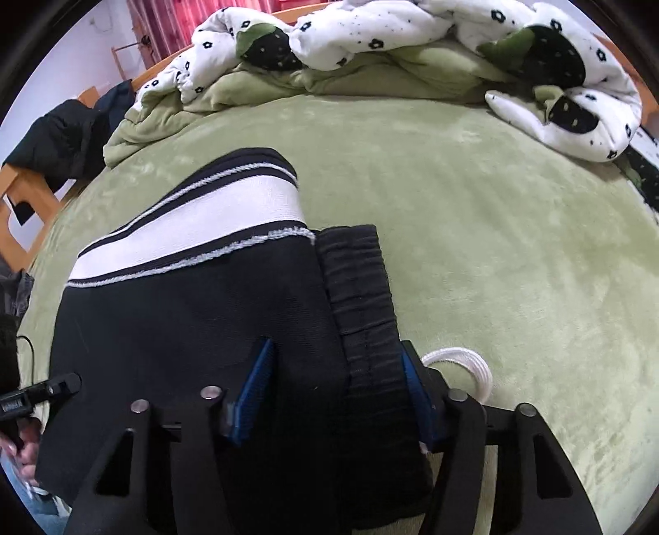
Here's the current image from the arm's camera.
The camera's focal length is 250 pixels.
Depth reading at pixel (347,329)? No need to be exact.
4 inches
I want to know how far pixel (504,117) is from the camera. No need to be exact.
11 inches
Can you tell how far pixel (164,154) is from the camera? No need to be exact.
16 inches
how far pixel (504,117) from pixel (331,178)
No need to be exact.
13 inches
